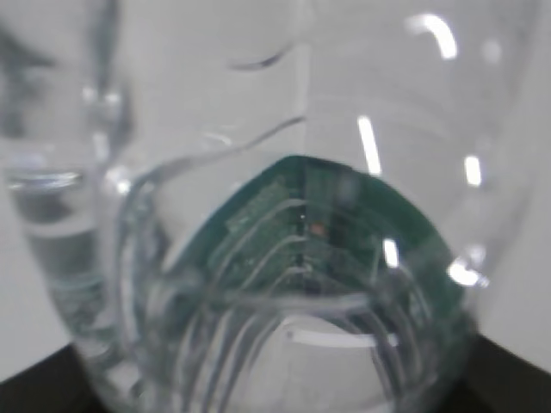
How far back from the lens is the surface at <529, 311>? Close to 23.3 centimetres.
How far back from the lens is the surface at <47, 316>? Close to 34.3 centimetres.
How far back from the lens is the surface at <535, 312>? Close to 23.2 centimetres.
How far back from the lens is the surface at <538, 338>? Close to 22.5 centimetres.
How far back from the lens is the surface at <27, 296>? Close to 31.8 centimetres.
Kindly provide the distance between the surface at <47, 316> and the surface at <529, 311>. My estimate is 34.3 centimetres.
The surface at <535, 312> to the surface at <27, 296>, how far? I get 33.9 centimetres.
